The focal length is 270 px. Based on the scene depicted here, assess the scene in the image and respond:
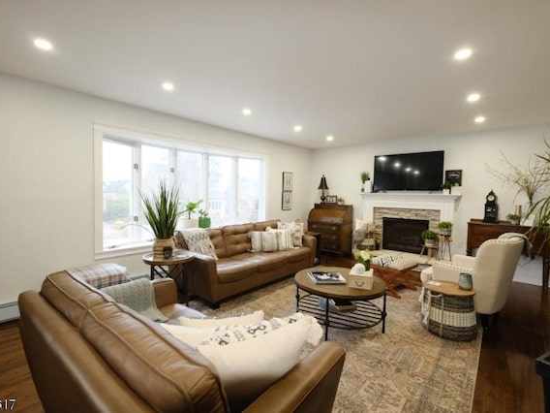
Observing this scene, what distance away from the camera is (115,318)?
104 centimetres

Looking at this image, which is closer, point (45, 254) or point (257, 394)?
point (257, 394)

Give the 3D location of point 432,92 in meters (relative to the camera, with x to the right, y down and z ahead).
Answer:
(1.74, -1.26, 3.02)

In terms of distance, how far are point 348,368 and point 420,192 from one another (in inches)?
164

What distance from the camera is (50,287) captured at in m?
1.41

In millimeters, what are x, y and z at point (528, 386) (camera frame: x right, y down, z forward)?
(1862, 1320, 2018)

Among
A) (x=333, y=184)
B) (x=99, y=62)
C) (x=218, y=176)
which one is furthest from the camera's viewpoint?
(x=333, y=184)

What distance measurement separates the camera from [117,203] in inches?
148

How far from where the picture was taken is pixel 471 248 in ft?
14.8

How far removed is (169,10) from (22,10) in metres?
0.96

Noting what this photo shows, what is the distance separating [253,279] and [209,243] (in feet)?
2.50

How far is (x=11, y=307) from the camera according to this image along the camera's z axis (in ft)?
9.19

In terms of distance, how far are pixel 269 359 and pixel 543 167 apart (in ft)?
17.8

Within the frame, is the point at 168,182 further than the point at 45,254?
Yes

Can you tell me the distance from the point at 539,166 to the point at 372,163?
2636 millimetres

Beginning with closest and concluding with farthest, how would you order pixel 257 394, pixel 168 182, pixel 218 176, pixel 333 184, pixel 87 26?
pixel 257 394 < pixel 87 26 < pixel 168 182 < pixel 218 176 < pixel 333 184

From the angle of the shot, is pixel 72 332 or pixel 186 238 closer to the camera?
pixel 72 332

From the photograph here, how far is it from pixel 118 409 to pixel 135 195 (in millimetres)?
3712

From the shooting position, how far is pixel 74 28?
77.0 inches

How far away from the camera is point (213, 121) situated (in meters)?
4.38

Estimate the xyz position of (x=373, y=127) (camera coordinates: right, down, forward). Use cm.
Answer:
(166, -133, 461)

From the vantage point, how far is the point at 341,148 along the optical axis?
6.44 metres

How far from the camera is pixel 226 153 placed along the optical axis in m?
5.08
